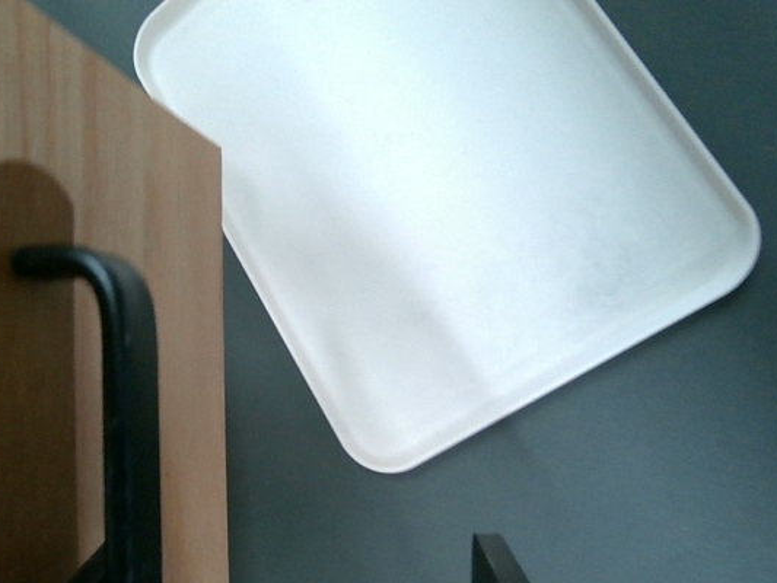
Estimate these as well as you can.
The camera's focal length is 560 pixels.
Operator: How much higher or lower than the tool line is the handle at (134, 439), as seen by the wrist camera?
Robot: up by 0.038 m
Operator: How far must the arm move sideways so the gripper is aligned with the handle at (134, 439)?
Robot: left by 0.034 m
Operator: What depth would a depth sensor at the camera report for the handle at (134, 439)?
Robot: 0.122 m
